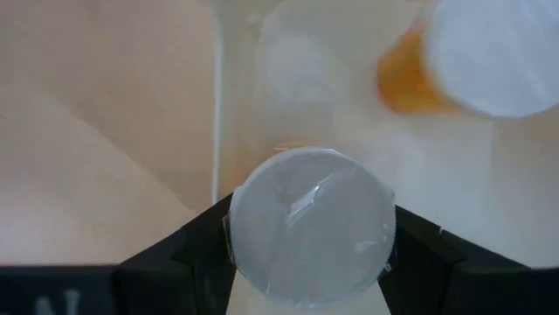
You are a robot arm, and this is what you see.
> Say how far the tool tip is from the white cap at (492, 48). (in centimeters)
7.6 centimeters
